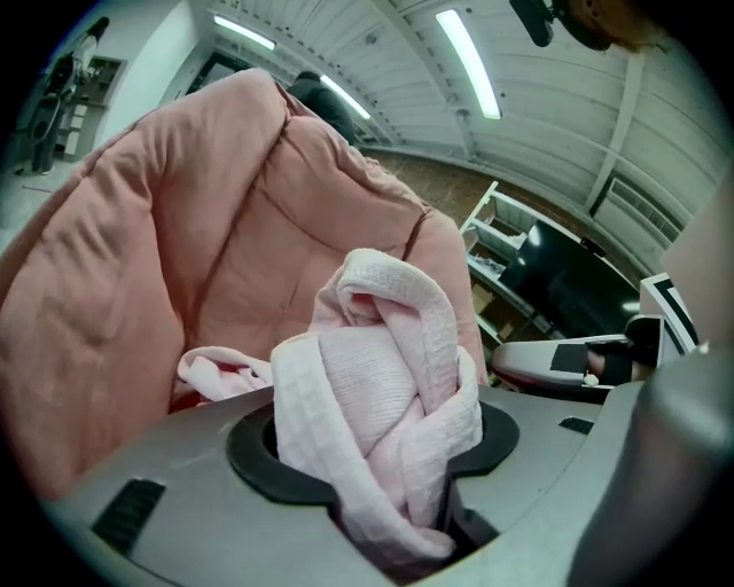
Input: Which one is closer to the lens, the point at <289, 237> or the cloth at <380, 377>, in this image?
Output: cloth at <380, 377>
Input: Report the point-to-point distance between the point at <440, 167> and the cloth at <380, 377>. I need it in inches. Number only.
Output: 148.0
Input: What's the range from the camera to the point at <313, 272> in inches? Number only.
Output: 11.8
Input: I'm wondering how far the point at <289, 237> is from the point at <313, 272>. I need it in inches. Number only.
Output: 2.8
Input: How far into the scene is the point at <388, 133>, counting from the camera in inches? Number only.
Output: 125.9
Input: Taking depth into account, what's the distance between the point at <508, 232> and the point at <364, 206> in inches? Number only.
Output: 101.0
